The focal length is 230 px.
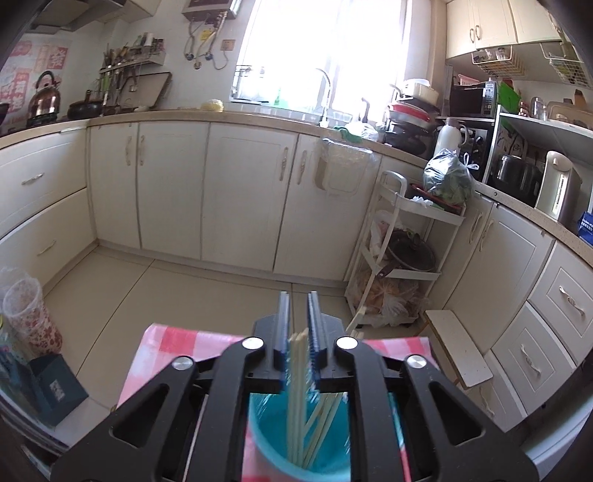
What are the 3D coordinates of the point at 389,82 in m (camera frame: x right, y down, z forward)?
(0.668, -1.116, 1.223)

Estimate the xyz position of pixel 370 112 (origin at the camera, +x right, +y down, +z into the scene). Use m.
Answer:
(0.510, -0.864, 1.309)

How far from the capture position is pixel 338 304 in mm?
1112

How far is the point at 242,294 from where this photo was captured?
1057 mm

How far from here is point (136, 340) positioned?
658 millimetres

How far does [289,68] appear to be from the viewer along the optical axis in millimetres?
1186

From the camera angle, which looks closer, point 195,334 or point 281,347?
point 281,347

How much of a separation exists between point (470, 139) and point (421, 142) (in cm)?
33.6

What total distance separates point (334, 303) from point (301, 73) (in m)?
1.426

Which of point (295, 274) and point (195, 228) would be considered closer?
point (195, 228)

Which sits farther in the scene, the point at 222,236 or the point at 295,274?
the point at 295,274

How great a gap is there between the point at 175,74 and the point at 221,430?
1.731 meters

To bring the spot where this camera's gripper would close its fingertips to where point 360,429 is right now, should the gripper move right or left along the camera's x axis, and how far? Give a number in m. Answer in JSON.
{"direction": "right", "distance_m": 0.017}

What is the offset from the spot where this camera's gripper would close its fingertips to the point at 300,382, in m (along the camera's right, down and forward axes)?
(0.003, 0.038, -0.029)

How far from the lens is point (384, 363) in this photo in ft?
0.237

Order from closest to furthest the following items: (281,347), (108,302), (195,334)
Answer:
1. (281,347)
2. (195,334)
3. (108,302)

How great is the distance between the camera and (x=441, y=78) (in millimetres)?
1038

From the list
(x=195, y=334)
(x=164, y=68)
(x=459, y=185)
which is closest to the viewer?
(x=195, y=334)

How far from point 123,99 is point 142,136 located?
2.206 feet

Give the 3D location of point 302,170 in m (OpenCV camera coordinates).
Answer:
(0.033, -0.289, 0.913)

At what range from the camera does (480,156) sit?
81.6 centimetres

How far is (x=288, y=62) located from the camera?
1.167 meters

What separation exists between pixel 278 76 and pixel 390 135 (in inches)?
31.91

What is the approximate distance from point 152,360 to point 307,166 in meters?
0.853

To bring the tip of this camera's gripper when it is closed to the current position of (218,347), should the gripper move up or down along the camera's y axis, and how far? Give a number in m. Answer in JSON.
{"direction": "down", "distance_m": 0.133}

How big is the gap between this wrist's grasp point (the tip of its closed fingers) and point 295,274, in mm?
1032

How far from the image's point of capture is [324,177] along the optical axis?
826 mm
